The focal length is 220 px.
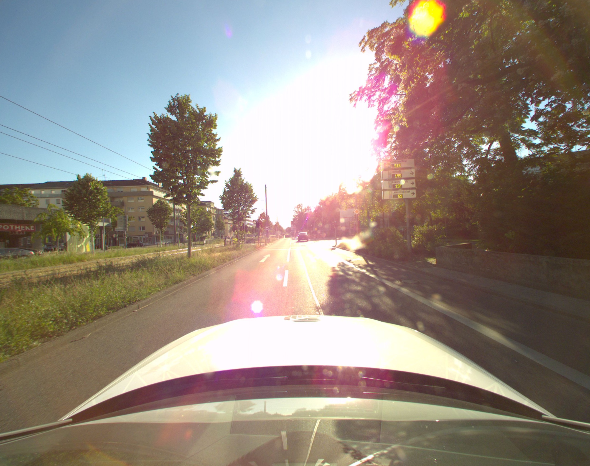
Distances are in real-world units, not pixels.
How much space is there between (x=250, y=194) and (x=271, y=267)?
36.2ft

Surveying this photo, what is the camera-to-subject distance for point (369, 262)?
11.4 meters

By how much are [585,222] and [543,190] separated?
143 centimetres

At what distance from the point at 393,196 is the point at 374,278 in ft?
22.2

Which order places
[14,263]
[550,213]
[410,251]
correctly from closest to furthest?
1. [550,213]
2. [410,251]
3. [14,263]

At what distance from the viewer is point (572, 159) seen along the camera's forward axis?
739 cm

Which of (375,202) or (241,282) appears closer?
(241,282)

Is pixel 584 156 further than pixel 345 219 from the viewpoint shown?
No

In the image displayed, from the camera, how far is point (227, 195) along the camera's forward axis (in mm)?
19150

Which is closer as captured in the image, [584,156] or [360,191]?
[584,156]

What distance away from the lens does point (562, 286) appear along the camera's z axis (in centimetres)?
467

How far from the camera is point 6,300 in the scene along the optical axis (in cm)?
451

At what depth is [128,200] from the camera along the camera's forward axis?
62.1m

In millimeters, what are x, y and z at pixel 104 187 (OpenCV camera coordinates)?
(-17725, -3962, 20080)

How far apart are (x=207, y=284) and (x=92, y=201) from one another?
1902 centimetres

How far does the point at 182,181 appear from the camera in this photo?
1016cm

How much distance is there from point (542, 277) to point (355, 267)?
5.75 m

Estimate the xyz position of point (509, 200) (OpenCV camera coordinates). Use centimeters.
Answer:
(683, -102, 717)

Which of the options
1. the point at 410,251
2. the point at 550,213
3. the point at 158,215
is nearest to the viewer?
the point at 550,213

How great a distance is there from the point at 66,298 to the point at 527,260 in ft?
35.0

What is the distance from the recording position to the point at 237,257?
539 inches

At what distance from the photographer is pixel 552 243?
5.61 m

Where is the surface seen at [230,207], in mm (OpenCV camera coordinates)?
(-6181, -2126, 19829)
